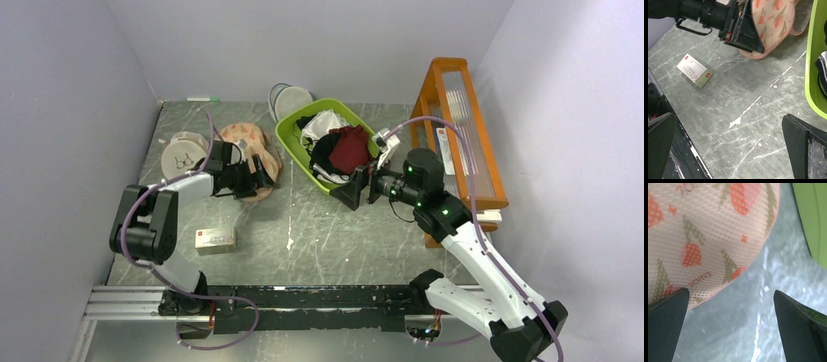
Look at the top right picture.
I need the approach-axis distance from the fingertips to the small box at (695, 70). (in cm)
~30.9 centimeters

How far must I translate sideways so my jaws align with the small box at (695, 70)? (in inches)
left: 4.4 inches

